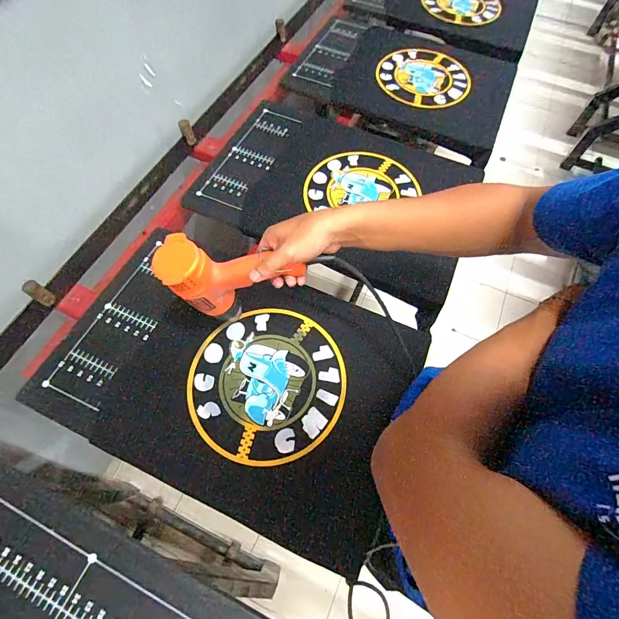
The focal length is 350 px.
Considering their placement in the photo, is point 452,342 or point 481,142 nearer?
point 481,142

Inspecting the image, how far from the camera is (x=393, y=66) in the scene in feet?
3.39

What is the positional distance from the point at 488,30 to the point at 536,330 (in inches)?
53.28

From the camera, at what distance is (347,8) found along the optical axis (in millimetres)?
1234

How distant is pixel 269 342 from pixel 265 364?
0.04 metres

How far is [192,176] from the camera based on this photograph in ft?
2.96

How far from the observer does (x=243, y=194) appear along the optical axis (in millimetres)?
801

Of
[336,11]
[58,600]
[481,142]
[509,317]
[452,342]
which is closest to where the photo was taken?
[58,600]

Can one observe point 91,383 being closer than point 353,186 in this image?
Yes

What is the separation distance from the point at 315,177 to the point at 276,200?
0.352 feet

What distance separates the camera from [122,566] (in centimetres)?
48.1

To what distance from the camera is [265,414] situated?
57.5 centimetres

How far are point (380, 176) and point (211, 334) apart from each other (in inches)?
21.42

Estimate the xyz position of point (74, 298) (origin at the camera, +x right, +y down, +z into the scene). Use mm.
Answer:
(-462, -22, 685)

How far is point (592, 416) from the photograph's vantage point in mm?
258

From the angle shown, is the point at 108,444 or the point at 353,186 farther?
the point at 353,186

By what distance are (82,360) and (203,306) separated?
27.3 centimetres

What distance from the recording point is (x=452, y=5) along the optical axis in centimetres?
124.0

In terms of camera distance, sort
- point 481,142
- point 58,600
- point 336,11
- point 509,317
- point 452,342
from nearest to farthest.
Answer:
point 58,600
point 481,142
point 336,11
point 452,342
point 509,317

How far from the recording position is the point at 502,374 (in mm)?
298

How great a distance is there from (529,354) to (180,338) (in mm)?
532

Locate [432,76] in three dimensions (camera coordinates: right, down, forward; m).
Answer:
(0.362, -0.687, 1.032)

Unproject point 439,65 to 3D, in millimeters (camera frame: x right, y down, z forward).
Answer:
(394, -741, 1061)
